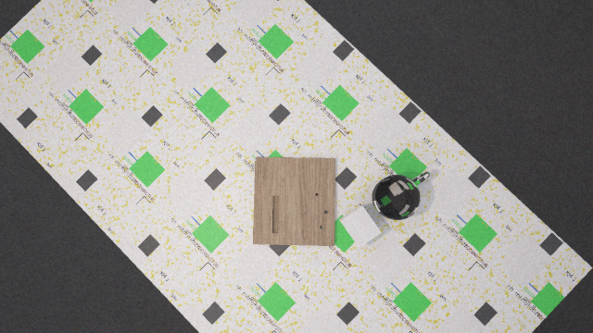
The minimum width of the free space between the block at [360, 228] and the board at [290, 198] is 0.4 inches.
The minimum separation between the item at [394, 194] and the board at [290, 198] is 2.9 inches.
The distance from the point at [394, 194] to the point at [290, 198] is 8.4 inches.
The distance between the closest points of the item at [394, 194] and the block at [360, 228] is 0.7 inches.
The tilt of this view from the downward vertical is 5°.
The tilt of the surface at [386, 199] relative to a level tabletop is 0°.
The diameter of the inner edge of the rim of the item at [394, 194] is 3.2 inches.
